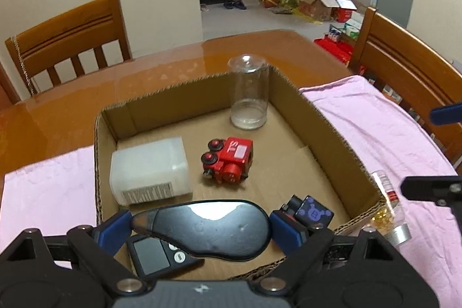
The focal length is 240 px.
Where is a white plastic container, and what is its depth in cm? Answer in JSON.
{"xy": [146, 172], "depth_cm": 23.8}
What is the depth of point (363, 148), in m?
0.301
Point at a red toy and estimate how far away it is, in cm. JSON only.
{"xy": [228, 159], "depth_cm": 25.7}
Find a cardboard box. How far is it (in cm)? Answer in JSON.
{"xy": [301, 157], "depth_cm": 28.1}
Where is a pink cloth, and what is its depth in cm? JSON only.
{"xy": [388, 141], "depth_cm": 30.1}
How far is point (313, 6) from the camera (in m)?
2.338
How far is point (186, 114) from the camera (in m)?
0.343
